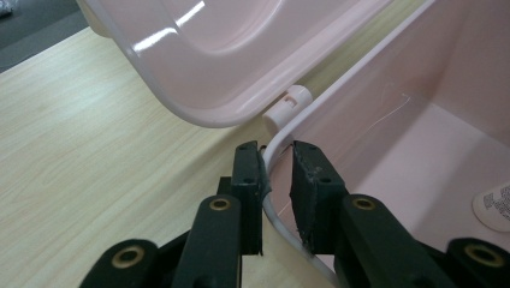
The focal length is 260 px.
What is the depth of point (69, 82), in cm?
28.5
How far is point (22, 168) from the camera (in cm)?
23.6
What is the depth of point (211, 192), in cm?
22.0
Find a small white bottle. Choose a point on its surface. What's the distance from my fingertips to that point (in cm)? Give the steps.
Where the fingertips would meet: at (277, 161), depth ≈ 11.4 cm
Small white bottle: at (491, 201), depth ≈ 19.4 cm
Forward = object depth − fingertip depth = 19.4 − 11.4 = 8.0 cm
Right of the fingertips ≈ 16.8 cm
Down from the fingertips ≈ 3.5 cm
Straight-line distance = √(forward² + right² + down²) = √(8.0² + 16.8² + 3.5²) = 18.9 cm
